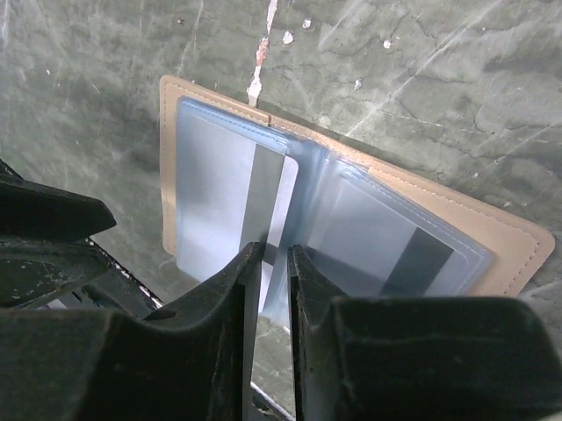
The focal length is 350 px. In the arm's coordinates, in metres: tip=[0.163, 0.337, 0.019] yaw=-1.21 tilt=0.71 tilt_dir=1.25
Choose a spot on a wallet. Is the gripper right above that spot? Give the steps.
Wallet: at (330, 193)
Spot straight below the gripper: (280, 247)
Error right in the picture ~ 0.020 m
Error up in the picture ~ 0.028 m
Picture right, in the arm's axes = (cos(yaw), sin(yaw)) = (cos(-1.21), sin(-1.21)) = (0.353, -0.936)
Picture up, in the arm's axes = (-sin(yaw), cos(yaw)) = (0.936, 0.353)
Move = error right * picture right + error up * picture up = 0.020 * (0.353, -0.936) + 0.028 * (0.936, 0.353) = (0.033, -0.009) m
Target = tip + move = (0.163, 0.337) + (0.033, -0.009) = (0.196, 0.328) m
Length of the move = sqrt(0.033**2 + (-0.009)**2) = 0.034 m
Lined up (within 0.02 m)? 0.034 >= 0.02, so no
